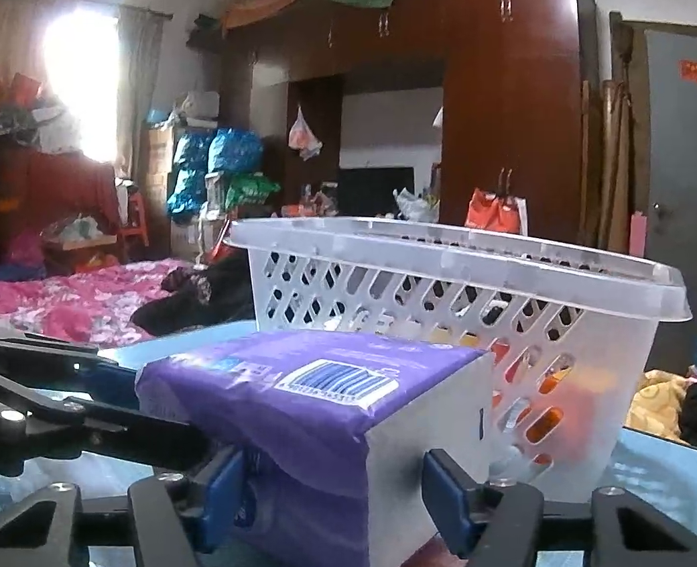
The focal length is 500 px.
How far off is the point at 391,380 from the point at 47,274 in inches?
115.88

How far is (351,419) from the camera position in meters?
0.121

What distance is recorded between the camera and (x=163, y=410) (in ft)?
0.551

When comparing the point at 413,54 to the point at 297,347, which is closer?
the point at 297,347

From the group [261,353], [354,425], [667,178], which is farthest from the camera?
[667,178]

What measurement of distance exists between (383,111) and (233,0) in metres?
1.568

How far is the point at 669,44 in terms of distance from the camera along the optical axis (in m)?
2.004

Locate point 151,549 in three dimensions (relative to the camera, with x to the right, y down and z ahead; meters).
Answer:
(-0.033, 0.043, 0.070)

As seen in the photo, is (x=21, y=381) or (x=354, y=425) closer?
(x=354, y=425)

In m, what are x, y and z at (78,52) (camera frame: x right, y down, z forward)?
(-1.920, -1.732, 2.975)

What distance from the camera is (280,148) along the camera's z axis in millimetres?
3322

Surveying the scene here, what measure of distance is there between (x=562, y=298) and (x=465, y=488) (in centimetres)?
11.7

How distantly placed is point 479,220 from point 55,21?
3.176m

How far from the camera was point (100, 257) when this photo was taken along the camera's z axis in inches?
108.81

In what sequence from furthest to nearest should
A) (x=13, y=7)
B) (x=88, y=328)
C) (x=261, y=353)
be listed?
(x=13, y=7)
(x=88, y=328)
(x=261, y=353)

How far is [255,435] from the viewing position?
137 millimetres

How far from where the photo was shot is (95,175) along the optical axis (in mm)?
2921

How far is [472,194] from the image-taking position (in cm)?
252.7

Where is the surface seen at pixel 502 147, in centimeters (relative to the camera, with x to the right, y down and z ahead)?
(77.7, -69.7, 239.6)

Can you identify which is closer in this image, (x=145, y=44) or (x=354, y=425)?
(x=354, y=425)

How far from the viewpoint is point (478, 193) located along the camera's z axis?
2474 millimetres

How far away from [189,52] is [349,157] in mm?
1678

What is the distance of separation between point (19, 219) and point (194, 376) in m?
3.055
